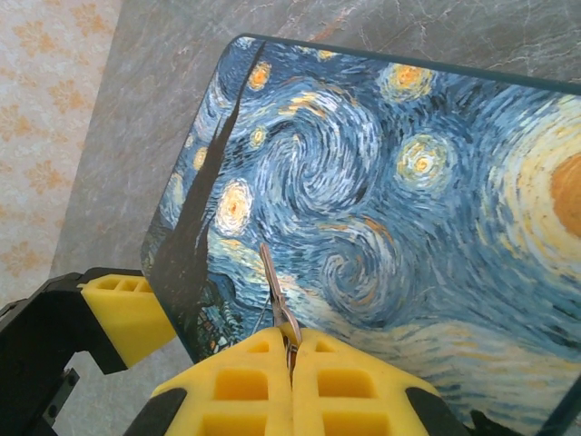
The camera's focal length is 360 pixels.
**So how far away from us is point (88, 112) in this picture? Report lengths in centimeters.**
63.0

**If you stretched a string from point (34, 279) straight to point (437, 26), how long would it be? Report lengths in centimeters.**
69.4

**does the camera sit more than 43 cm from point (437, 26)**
no

